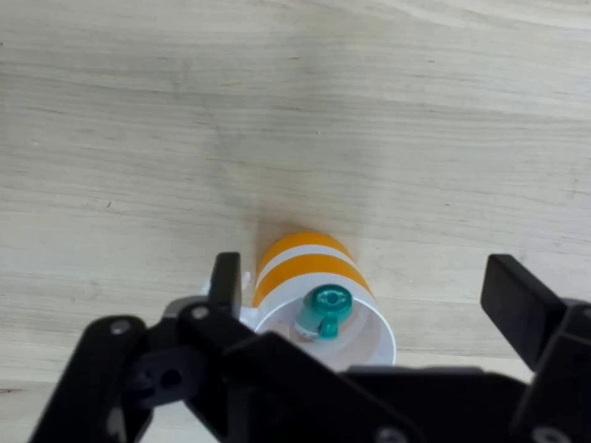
Does the camera see pixel x=8, y=363 from a shorter distance than pixel x=260, y=18? (yes/no)
no

Distance of pixel x=415, y=341 from the lens? Give it in inches.
12.6 in

What's the range from the camera to pixel x=301, y=215? Give it in inches.
11.1 in

How far off is pixel x=378, y=41 from pixel x=8, y=363? Give it in inches.
12.5 in

closer one? pixel x=66, y=397 / pixel x=588, y=284
pixel x=66, y=397

So is pixel x=378, y=41 further from the camera than 16 in, would you say? (yes/no)
no

